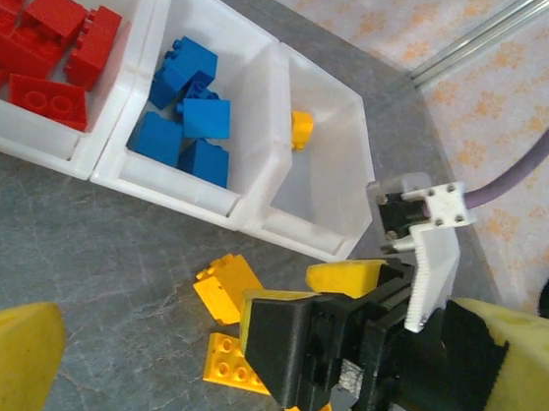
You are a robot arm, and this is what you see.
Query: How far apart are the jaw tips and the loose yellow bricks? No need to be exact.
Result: 19 centimetres.
